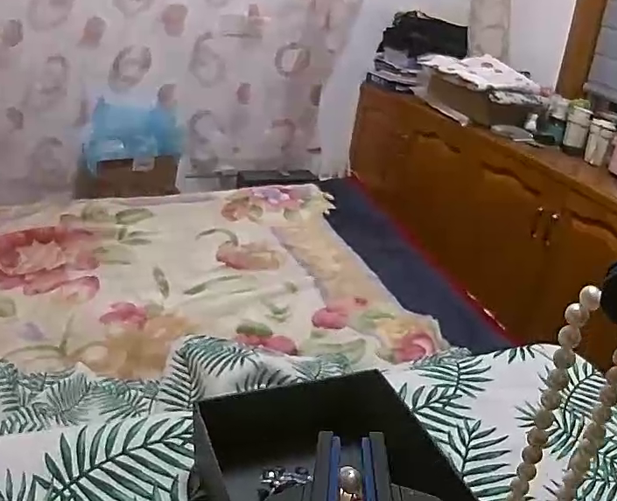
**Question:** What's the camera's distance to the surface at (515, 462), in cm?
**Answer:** 36.4 centimetres

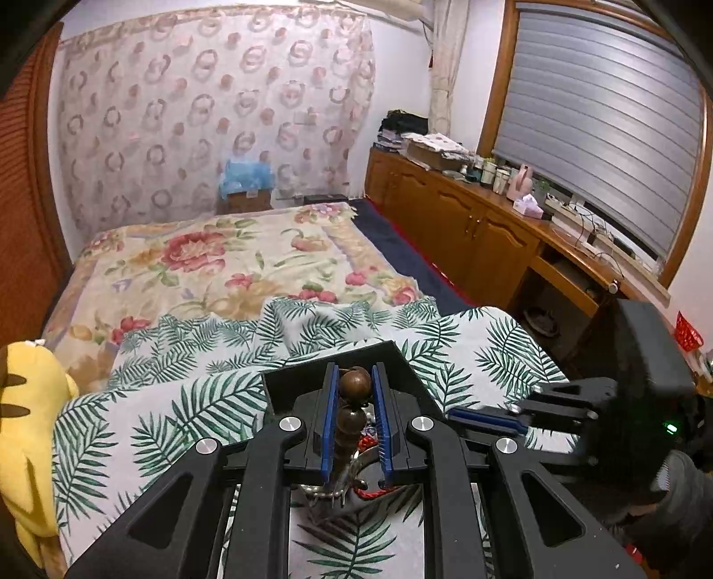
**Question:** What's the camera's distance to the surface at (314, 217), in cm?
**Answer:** 123.7 centimetres

